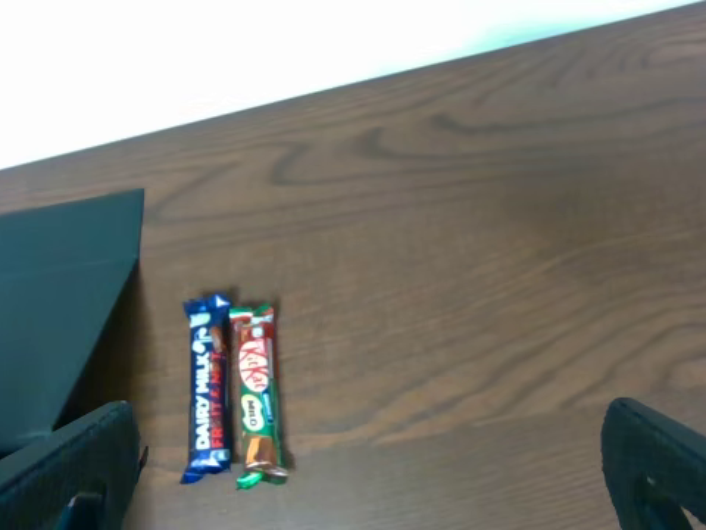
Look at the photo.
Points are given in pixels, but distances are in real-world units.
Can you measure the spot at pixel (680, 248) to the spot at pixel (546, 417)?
About 17.7 centimeters.
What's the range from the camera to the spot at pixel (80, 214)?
About 49.4 centimeters.
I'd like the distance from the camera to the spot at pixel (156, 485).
About 38.1 centimeters.
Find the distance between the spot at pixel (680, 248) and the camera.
About 37.7 centimeters.
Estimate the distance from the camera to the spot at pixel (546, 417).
About 34.9 centimeters.
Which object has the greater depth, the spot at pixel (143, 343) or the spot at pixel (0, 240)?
The spot at pixel (0, 240).
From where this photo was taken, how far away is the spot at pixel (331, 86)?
About 50.5 centimeters.
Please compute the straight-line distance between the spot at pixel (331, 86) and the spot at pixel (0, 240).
About 38.0 centimeters.
